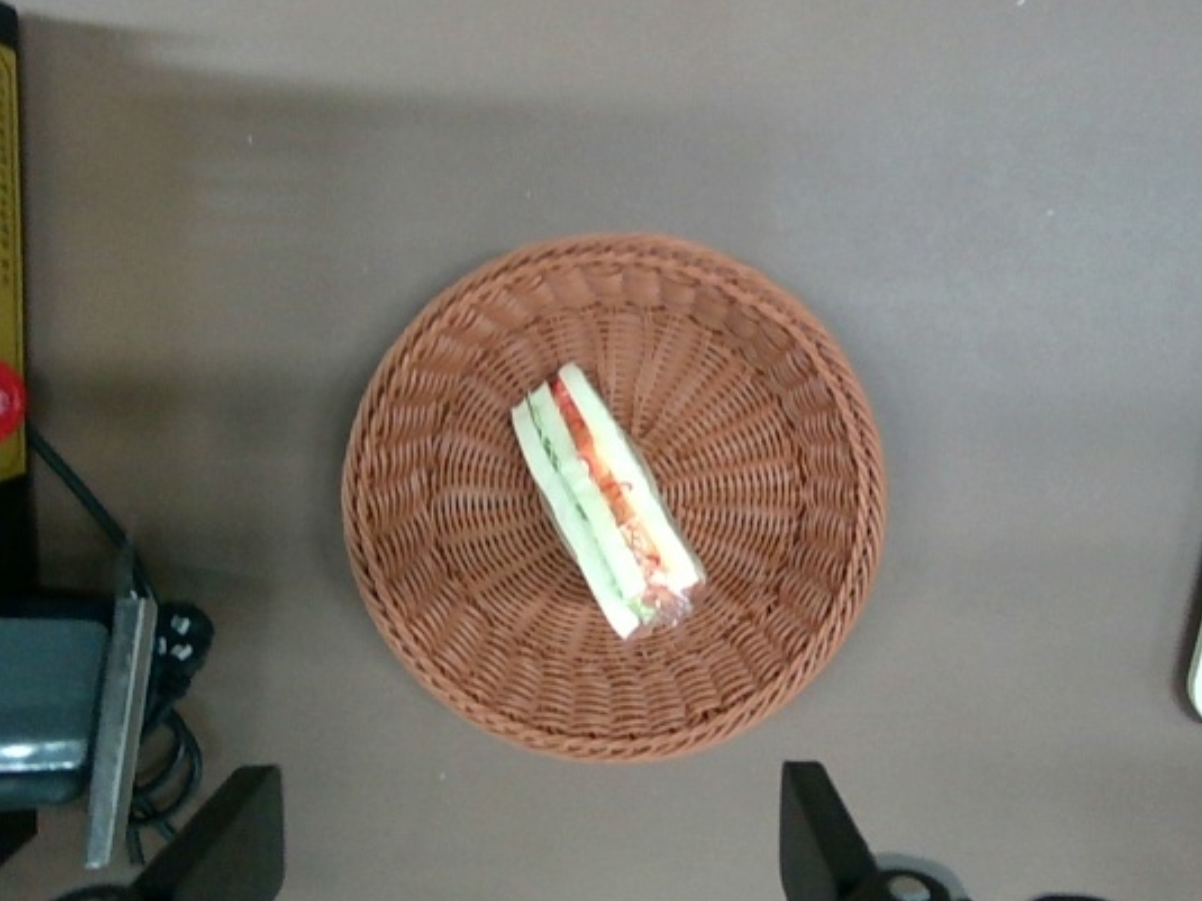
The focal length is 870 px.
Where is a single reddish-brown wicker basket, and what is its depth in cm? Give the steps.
Location: (468, 592)
Edge pixels: (342, 498), (884, 498)
Apparent size = 884 − 342 = 542 px
Real size ≈ 29.1 cm
Depth = focal length × real size / apparent size = 870 × 29.1 / 542 = 46.7 cm
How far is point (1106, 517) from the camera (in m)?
0.536
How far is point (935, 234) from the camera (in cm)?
51.4
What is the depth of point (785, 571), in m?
0.510
